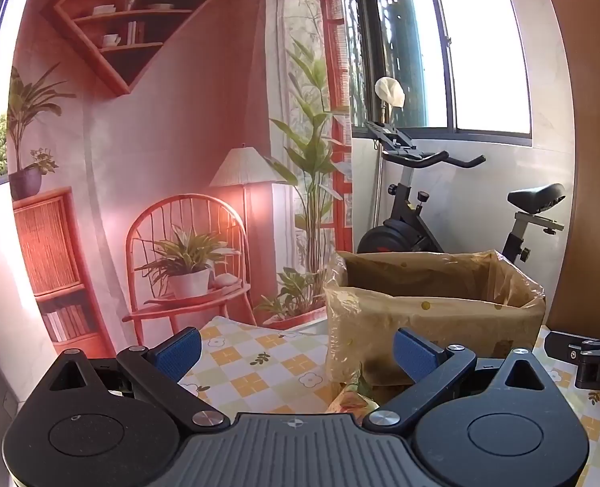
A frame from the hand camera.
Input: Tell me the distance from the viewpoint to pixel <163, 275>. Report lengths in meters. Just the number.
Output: 0.858
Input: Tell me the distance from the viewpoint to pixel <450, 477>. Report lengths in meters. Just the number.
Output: 0.036
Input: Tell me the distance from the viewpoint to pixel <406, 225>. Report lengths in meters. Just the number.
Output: 1.331
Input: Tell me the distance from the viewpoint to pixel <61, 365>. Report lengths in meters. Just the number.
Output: 0.068
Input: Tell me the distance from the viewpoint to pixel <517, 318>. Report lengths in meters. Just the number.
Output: 0.286
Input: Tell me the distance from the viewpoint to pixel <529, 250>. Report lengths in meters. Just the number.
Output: 0.846
